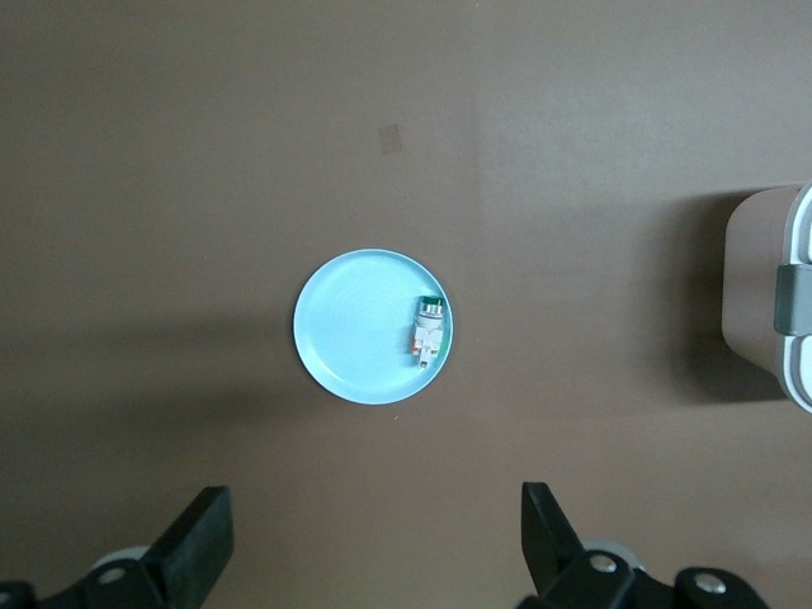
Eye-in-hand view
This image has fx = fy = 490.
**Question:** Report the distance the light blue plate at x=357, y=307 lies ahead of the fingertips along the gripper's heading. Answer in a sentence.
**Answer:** Looking down the gripper's axis, the fingertips are behind the light blue plate at x=357, y=307 by 0.420m.

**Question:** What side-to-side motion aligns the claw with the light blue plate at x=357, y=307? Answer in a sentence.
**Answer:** The side-to-side move that centers the gripper on the light blue plate at x=357, y=307 is 0.053m to the left.

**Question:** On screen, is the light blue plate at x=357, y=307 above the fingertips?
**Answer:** Yes.

